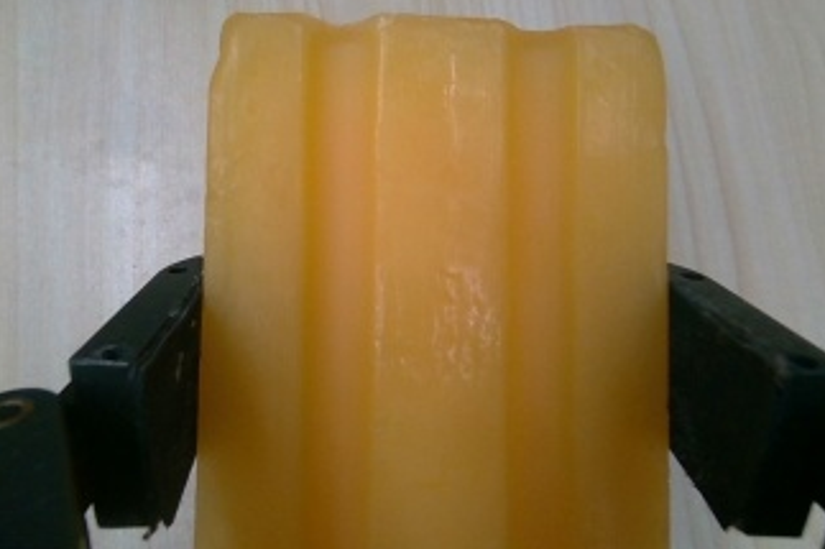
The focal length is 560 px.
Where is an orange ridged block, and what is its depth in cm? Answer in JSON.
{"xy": [435, 328], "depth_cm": 7.7}
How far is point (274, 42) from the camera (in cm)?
8.2
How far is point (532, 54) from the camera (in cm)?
8.3
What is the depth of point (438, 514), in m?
0.075
